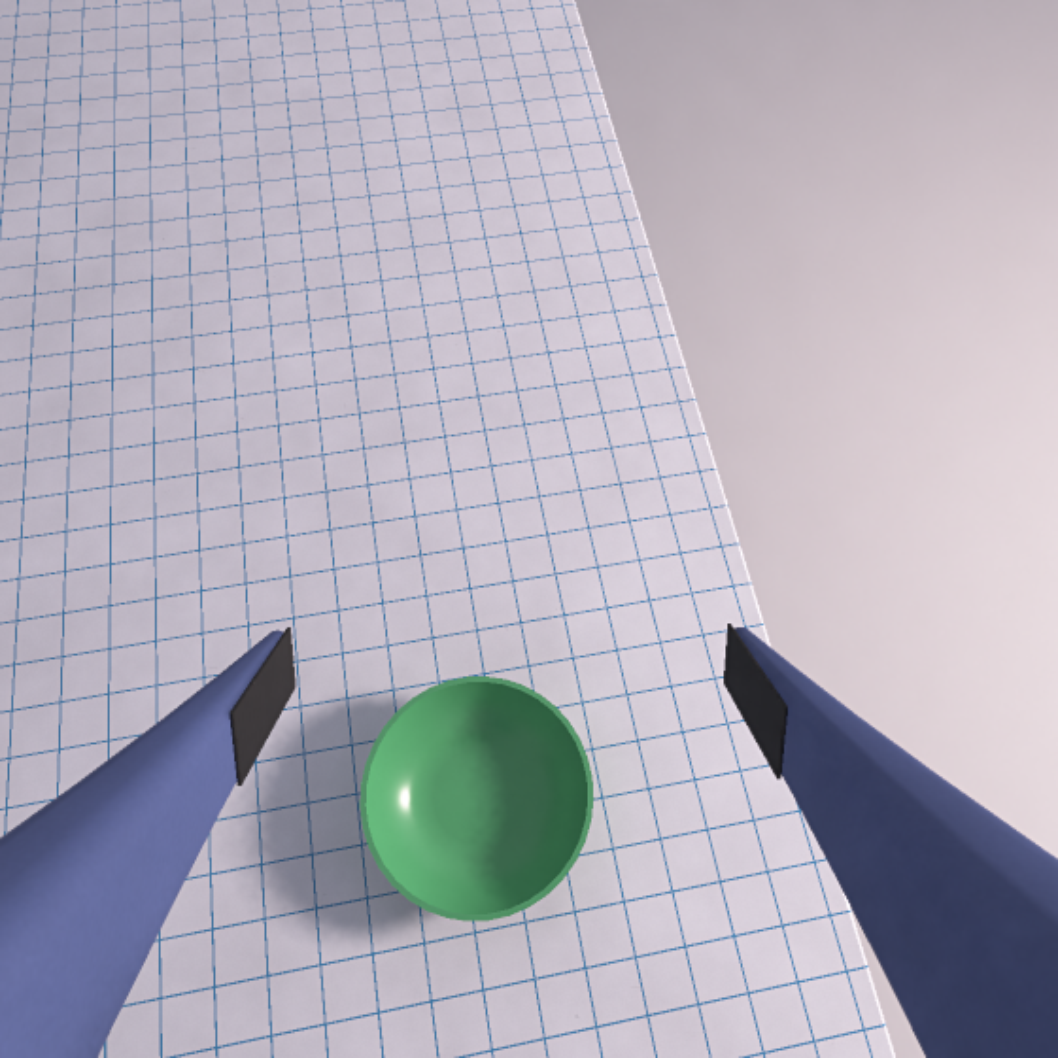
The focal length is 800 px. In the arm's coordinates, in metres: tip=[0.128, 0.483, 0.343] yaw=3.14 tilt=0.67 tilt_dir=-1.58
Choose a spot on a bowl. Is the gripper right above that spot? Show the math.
Bowl: pixel (477, 798)
Spot straight below the gripper: (506, 787)
Gap right in the picture: about -0.016 m
Gap up in the picture: about -0.005 m
Picture right, in the arm's axes = (cos(yaw), sin(yaw)) = (cos(3.14), sin(3.14)) = (-1.000, 0.002)
Picture up, in the arm's axes = (-sin(yaw), cos(yaw)) = (-0.002, -1.000)
Move = gap right * picture right + gap up * picture up = -0.016 * (-1.000, 0.002) + (-0.005) * (-0.002, -1.000) = (0.016, 0.005) m
Target = tip + move = (0.128, 0.483) + (0.016, 0.005) = (0.144, 0.488) m
Length of the move = sqrt(0.016^2 + 0.005^2) = 0.017 m
Lined up (within 0.02 m)? 0.017 < 0.02, so yes
